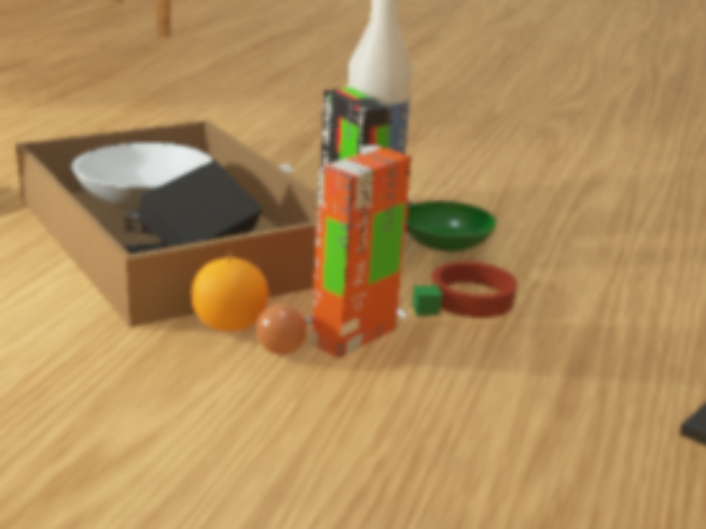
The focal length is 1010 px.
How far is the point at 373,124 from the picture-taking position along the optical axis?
1.171 metres

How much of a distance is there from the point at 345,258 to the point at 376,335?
114mm

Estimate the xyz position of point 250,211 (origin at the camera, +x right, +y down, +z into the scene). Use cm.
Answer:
(-11.5, -5.8, 114.1)

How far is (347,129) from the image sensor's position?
1.192 metres

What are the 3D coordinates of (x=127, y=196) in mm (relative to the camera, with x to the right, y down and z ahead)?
(-259, -77, 1166)

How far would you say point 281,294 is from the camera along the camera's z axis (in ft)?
3.572

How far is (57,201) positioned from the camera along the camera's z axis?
1.145m

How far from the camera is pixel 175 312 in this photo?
1.026 metres

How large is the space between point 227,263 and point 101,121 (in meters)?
0.711

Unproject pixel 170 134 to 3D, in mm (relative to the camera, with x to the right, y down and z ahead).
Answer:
(-242, -171, 1364)

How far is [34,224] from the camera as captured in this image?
1.227 meters

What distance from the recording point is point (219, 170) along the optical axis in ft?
3.811

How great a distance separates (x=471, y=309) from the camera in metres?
1.063

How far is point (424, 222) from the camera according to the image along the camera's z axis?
1.272m
